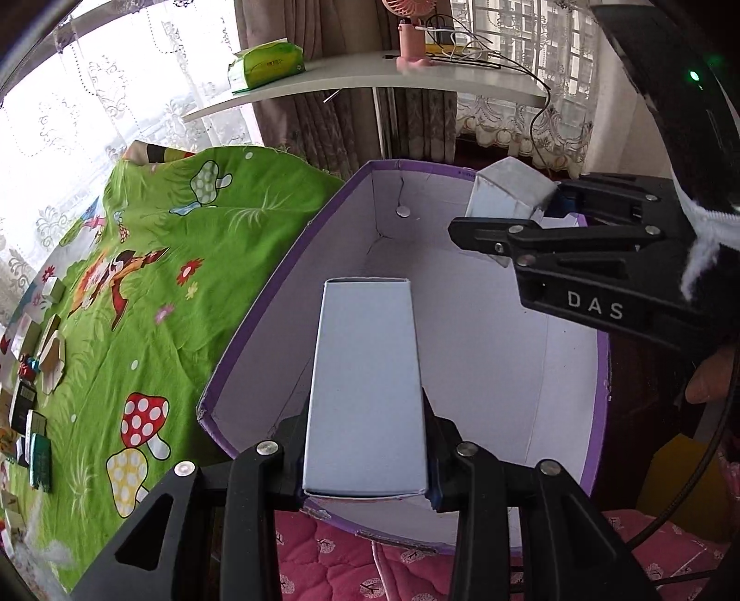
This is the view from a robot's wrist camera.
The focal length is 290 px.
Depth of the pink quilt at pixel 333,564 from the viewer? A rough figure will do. Roughly 14 centimetres.
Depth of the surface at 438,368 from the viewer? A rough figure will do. Roughly 27 centimetres.
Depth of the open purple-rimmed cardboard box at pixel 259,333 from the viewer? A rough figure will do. Roughly 20 centimetres.
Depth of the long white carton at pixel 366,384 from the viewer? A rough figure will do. Roughly 9 centimetres.
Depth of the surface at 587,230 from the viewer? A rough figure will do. Roughly 8 centimetres.
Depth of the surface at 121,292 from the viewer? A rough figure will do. Roughly 25 centimetres.
